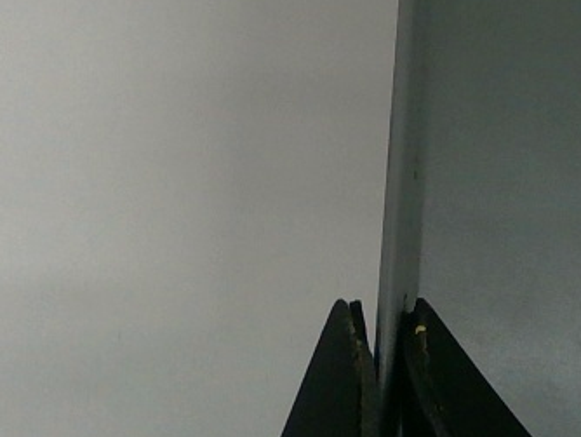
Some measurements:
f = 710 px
### Using depth, how far is the spot at pixel [273, 321] from the counter near [49, 169]?
9.2 centimetres

### The spot at pixel [93, 248] and the spot at pixel [501, 51]: which of them is farther from the lens?
the spot at pixel [93, 248]

### Would you say the spot at pixel [228, 310] or the spot at pixel [336, 378] is farther from the camera?
the spot at pixel [228, 310]

